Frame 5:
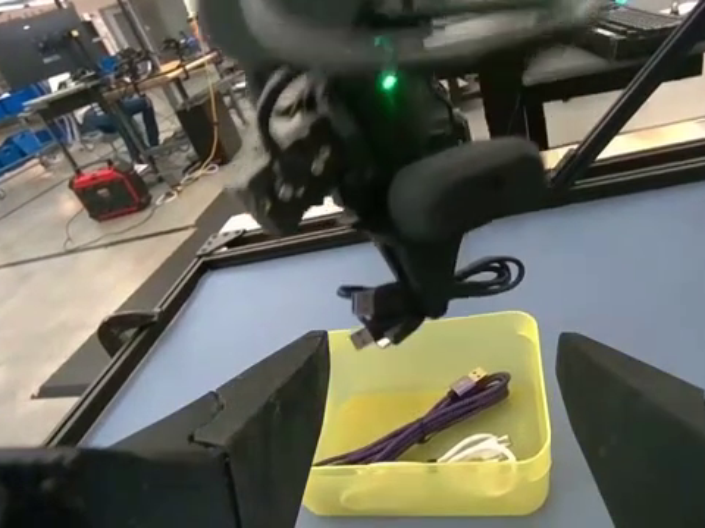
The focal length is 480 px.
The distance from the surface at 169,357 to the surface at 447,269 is 16.3 in.
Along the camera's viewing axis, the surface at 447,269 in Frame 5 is 10.7 in out.
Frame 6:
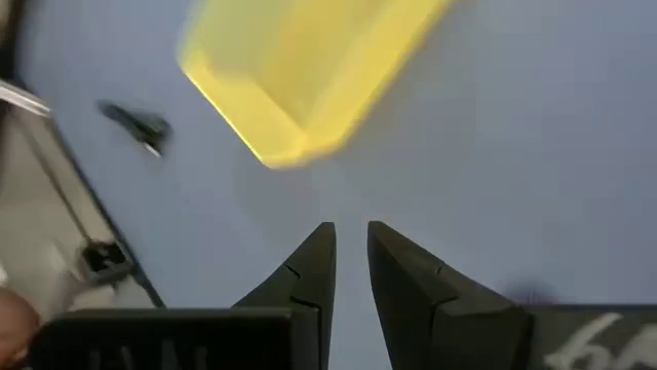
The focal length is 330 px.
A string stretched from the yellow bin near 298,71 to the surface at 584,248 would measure 8.5 in.
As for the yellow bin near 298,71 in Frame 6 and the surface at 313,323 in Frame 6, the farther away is the yellow bin near 298,71 in Frame 6.
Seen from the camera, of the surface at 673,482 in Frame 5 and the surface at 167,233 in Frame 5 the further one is the surface at 167,233 in Frame 5.
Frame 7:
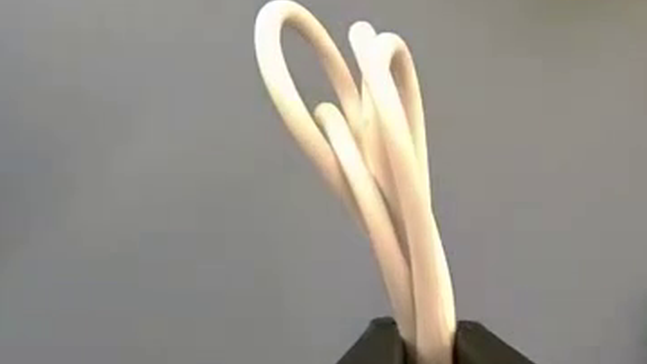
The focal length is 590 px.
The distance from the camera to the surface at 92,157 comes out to 8.8 in.
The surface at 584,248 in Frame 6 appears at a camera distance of 6.9 in.
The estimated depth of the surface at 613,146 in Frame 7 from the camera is 10.4 in.
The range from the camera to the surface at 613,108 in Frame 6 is 6.5 in.
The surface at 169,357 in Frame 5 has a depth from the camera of 22.6 in.
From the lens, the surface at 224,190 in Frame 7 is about 9.1 in away.
